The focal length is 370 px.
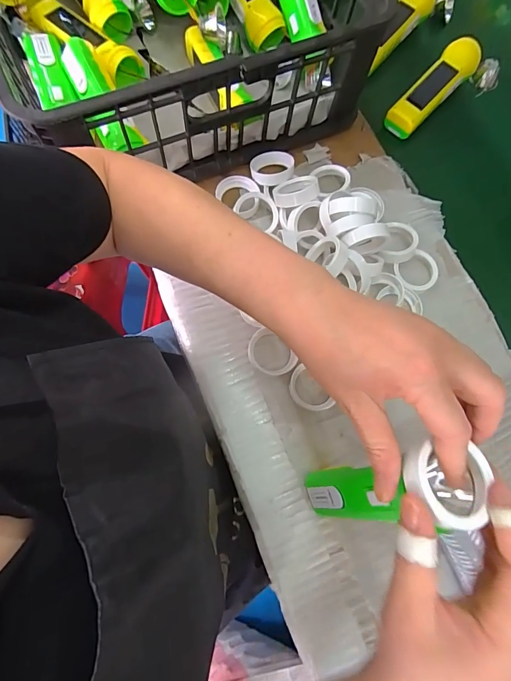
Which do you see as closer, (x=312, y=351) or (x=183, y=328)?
(x=312, y=351)

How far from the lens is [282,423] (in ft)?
1.240

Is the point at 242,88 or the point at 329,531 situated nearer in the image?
the point at 329,531

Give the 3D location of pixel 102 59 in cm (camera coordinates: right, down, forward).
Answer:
(-17.6, -32.3, 42.2)

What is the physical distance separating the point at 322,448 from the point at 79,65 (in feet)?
1.596

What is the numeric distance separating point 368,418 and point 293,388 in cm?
17.3

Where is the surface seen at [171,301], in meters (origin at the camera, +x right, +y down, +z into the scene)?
(-0.094, -0.044, 0.407)

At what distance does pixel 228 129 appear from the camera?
0.412m

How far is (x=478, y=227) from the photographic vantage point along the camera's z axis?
29.86 inches

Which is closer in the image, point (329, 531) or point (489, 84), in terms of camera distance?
point (329, 531)

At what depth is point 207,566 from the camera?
26.2 cm

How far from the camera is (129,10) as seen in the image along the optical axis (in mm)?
451

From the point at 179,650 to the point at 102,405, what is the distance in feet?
0.466

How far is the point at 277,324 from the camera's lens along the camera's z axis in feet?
0.752

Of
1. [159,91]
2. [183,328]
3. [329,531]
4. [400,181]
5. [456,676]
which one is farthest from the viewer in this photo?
[400,181]

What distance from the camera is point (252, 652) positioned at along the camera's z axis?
76.1 cm

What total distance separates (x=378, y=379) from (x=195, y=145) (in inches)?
13.64

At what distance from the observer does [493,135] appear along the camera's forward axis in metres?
0.662

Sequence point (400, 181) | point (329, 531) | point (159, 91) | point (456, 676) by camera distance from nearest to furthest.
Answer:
1. point (456, 676)
2. point (159, 91)
3. point (329, 531)
4. point (400, 181)

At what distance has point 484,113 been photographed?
0.655m

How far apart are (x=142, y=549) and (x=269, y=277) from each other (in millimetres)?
170

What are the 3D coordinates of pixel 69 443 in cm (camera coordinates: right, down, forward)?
(-9.0, 5.0, 17.7)
